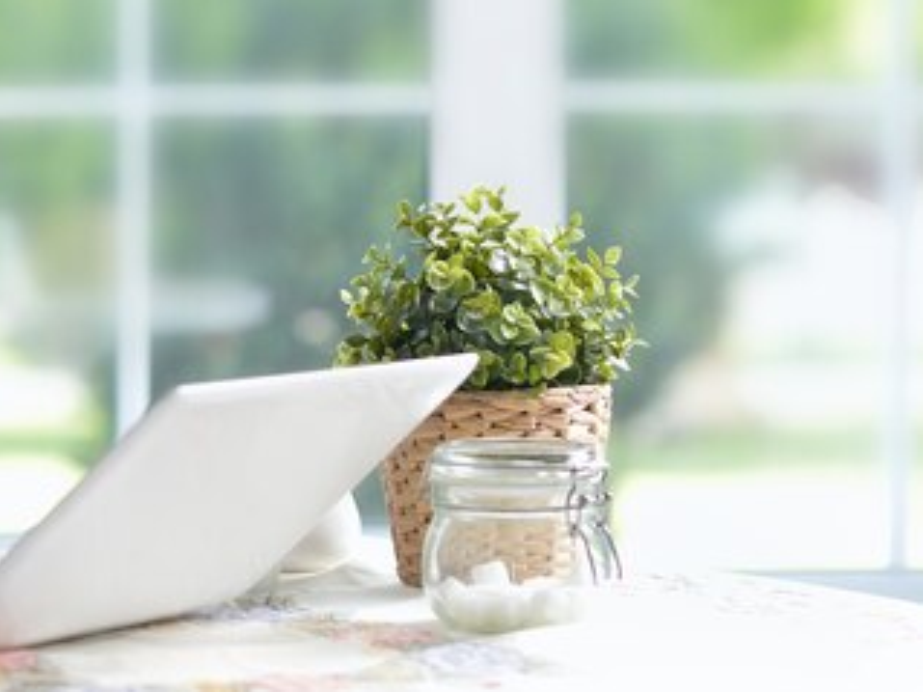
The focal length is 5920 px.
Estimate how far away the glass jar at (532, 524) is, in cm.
301.5
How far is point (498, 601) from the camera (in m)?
3.01
